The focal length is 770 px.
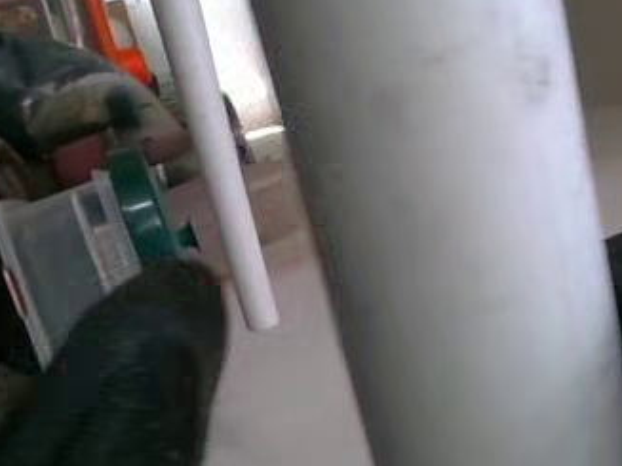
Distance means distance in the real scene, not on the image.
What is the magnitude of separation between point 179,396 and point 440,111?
1.55 inches

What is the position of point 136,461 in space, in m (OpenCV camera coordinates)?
(-0.015, 0.020, 0.070)

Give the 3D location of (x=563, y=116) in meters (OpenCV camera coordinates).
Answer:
(0.024, -0.011, 0.071)

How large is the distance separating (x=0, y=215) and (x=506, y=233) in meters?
0.943

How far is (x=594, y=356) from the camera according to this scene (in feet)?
0.244

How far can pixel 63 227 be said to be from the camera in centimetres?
94.4

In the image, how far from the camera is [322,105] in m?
0.068

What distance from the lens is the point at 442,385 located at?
7.4 centimetres

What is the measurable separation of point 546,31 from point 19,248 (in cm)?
94.1

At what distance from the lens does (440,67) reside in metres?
0.064

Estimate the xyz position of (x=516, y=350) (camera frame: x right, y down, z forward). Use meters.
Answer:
(0.019, 0.011, 0.072)

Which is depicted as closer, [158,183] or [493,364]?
[493,364]

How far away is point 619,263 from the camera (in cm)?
8.0

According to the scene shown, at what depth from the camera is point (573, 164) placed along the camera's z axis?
0.071 meters

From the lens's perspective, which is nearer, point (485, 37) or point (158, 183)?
point (485, 37)

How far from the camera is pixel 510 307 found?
0.232 feet

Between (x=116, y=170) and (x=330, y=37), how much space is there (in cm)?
97.0

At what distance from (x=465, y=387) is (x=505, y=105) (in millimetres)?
27

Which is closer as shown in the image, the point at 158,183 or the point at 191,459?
the point at 191,459

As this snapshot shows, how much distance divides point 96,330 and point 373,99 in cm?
3.6

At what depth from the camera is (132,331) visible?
80 mm
